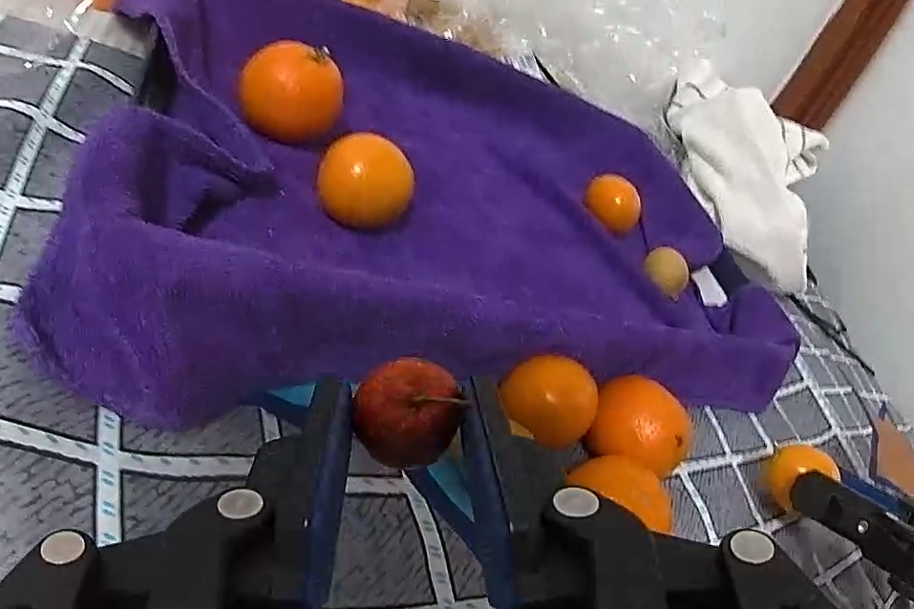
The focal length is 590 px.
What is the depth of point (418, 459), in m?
0.112
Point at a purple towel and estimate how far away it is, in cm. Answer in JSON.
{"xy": [461, 207], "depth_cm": 26.5}
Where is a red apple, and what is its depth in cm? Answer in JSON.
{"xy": [410, 409], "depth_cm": 11.0}
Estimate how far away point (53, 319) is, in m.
0.126
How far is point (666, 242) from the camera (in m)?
0.337
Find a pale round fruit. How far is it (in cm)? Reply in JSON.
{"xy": [665, 270], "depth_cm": 28.5}
